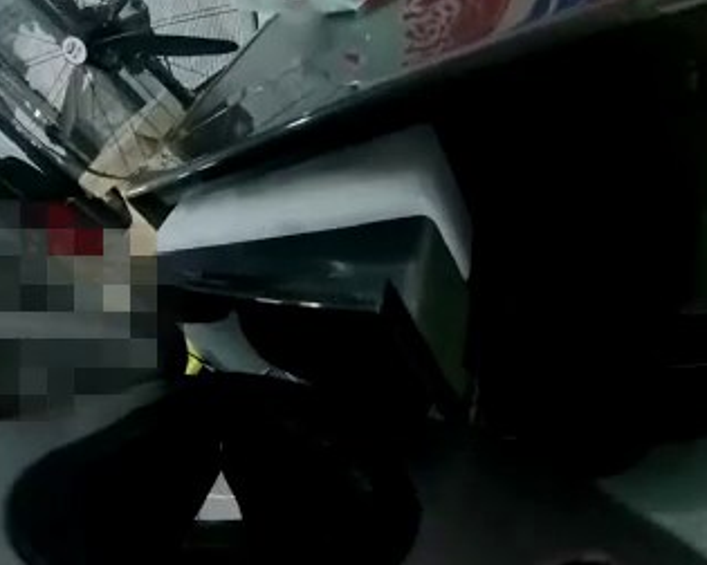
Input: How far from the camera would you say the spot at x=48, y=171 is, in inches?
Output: 77.8 in
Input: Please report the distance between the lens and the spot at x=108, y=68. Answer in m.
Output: 0.532 m
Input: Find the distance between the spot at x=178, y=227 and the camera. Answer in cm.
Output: 16.7 cm
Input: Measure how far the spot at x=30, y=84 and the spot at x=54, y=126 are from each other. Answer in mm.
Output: 345 mm
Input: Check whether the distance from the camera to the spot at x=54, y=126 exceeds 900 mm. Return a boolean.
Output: true
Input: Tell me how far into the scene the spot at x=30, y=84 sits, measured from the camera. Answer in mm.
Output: 1229 mm
